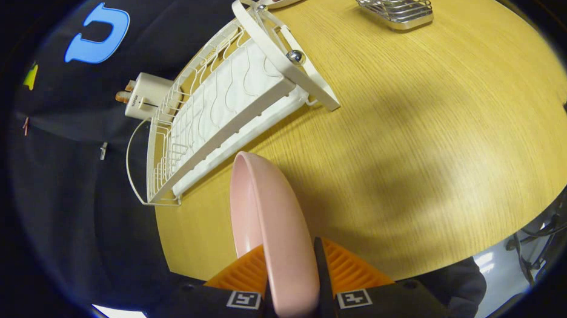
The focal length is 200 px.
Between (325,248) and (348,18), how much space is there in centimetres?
33.7

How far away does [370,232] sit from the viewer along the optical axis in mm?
159

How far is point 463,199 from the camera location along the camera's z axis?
0.108 metres

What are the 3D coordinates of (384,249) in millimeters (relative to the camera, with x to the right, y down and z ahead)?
(90, 95, 146)

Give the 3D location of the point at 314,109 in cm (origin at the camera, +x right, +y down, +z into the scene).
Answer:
(3.5, -6.6, 22.2)

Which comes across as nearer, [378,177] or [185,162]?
[378,177]

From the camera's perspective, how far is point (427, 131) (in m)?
0.139

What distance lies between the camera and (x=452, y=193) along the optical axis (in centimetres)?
11.6

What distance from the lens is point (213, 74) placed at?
394 millimetres

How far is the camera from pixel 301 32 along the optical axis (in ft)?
0.890

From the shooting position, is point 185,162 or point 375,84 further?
point 185,162

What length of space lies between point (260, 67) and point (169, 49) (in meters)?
0.585

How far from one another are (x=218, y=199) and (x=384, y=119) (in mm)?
283

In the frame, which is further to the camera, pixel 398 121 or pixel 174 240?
pixel 174 240

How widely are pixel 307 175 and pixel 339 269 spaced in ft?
0.445

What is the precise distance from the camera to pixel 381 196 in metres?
0.159

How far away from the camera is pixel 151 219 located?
658 mm

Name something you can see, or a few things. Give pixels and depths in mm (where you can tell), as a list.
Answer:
- small white holder [147,97]: 432 mm
- wooden desk [423,136]: 141 mm
- pink plate [271,227]
- white dish rack [210,112]: 368 mm
